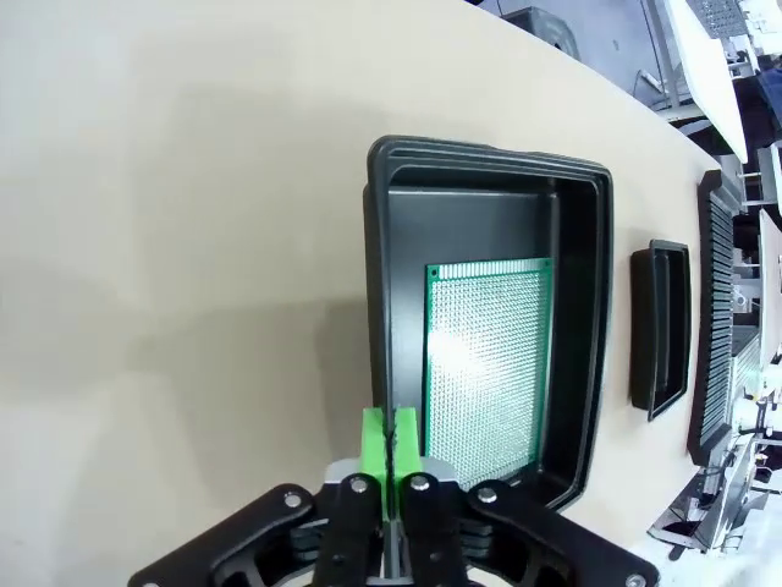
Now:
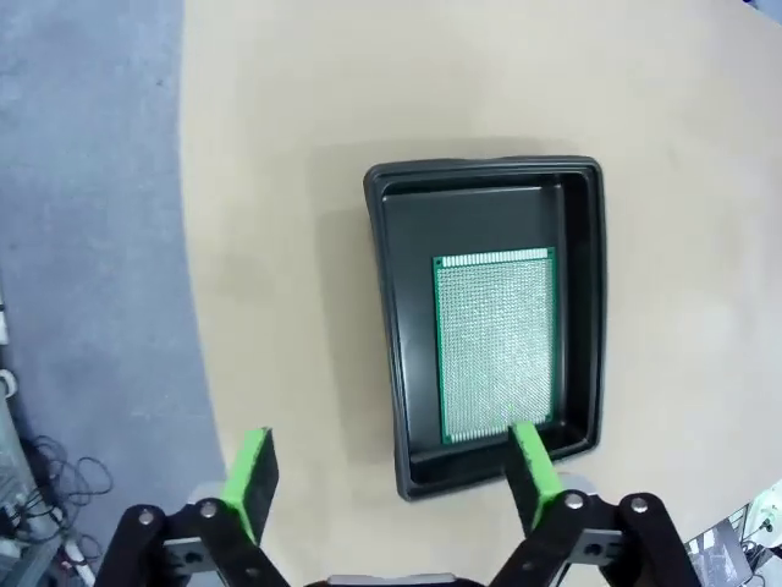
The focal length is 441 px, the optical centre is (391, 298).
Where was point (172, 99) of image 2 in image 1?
out of view
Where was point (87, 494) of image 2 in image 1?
out of view
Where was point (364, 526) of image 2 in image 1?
out of view
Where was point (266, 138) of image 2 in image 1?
out of view
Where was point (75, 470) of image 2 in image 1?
out of view
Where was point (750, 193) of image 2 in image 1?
hidden
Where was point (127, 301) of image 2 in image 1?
out of view
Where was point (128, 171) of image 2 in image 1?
out of view
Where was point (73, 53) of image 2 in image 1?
out of view
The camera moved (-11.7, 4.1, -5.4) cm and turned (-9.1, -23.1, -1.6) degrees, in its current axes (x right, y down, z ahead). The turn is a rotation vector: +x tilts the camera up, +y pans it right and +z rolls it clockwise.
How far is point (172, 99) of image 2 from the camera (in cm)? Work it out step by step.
Same point in image 1: out of view, so can't triangulate
Estimated depth ≈ 93.7 cm
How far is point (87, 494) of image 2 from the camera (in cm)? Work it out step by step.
Same point in image 1: out of view, so can't triangulate
Estimated depth ≈ 107.9 cm
